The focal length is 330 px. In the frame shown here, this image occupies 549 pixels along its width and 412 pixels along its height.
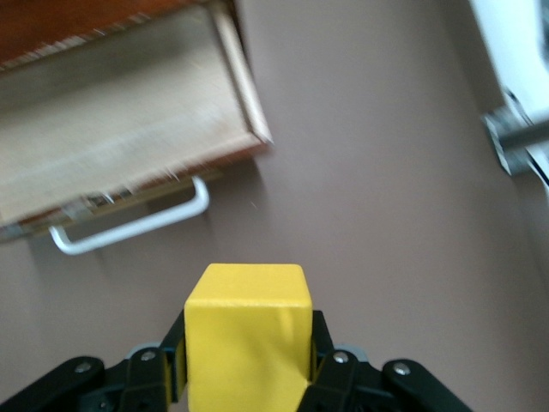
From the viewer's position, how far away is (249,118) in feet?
1.180

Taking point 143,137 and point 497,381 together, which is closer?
point 143,137

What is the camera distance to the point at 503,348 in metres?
0.490

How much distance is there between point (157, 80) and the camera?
1.209 ft

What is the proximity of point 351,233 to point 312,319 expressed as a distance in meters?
0.362

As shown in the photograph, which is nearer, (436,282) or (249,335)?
(249,335)

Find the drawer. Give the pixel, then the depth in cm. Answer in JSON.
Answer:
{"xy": [120, 163], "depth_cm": 36.8}

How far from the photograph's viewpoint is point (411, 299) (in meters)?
0.491

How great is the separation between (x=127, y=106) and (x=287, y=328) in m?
0.333

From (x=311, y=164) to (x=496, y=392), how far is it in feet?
1.431

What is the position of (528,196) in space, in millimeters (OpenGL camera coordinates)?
(380, 17, -496)

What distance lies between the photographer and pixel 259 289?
0.474 ft

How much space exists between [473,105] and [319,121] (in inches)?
9.27

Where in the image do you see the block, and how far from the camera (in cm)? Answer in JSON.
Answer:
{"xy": [248, 335], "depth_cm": 13.2}

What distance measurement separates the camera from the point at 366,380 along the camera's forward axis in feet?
0.352

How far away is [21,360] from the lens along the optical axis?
48.5 cm

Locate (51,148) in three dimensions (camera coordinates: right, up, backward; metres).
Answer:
(-0.251, 0.065, -0.367)

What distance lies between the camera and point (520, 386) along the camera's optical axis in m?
0.489

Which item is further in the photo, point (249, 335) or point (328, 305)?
point (328, 305)
